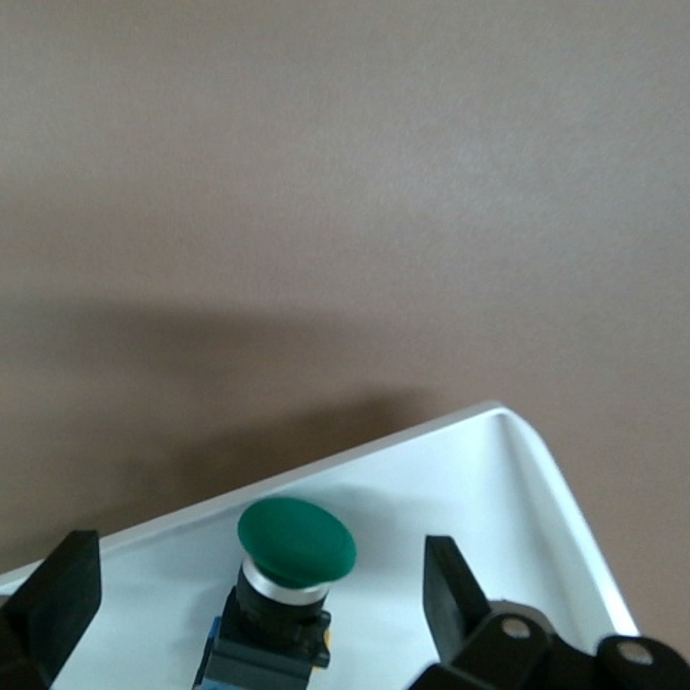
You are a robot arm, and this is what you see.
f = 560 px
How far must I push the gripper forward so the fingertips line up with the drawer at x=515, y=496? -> 2.9 cm
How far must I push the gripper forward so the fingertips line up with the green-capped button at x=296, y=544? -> 1.6 cm
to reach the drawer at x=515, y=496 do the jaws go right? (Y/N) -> Y
